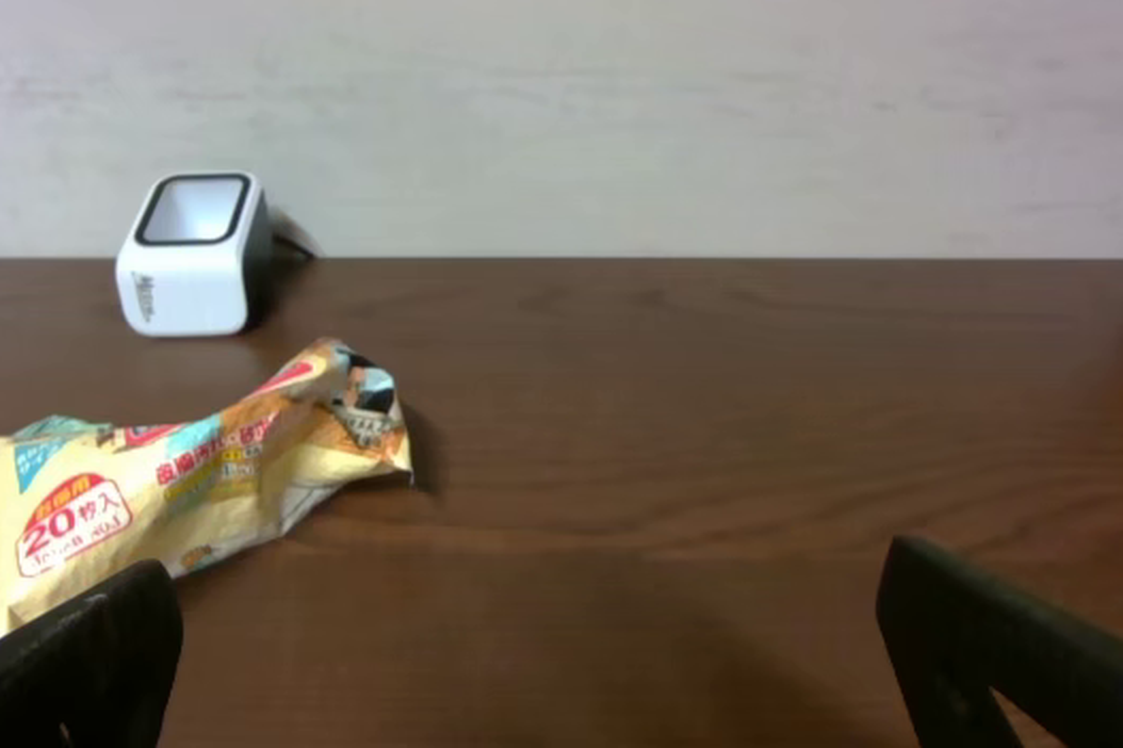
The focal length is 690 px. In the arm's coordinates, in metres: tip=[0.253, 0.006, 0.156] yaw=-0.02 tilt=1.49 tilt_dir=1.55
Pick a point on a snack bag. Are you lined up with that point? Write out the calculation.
Snack bag: at (99, 499)
Where the gripper would land if lowered straight down: below the picture
Offset right in the picture ≈ -0.155 m
Offset up in the picture ≈ 0.129 m
Picture right, in the arm's axes = (cos(yaw), sin(yaw)) = (cos(-0.02), sin(-0.02)) = (1.000, -0.020)
Picture up, in the arm's axes = (-sin(yaw), cos(yaw)) = (0.020, 1.000)
Move = offset right · picture right + offset up · picture up = -0.155 · (1.000, -0.020) + 0.129 · (0.020, 1.000) = (-0.152, 0.132) m
Goal = tip + move = (0.253, 0.006) + (-0.152, 0.132) = (0.101, 0.138) m
Length of the move = √((-0.152)² + 0.132²) = 0.201 m
Lined up (within 0.02 m)? 0.201 ≥ 0.02, so no
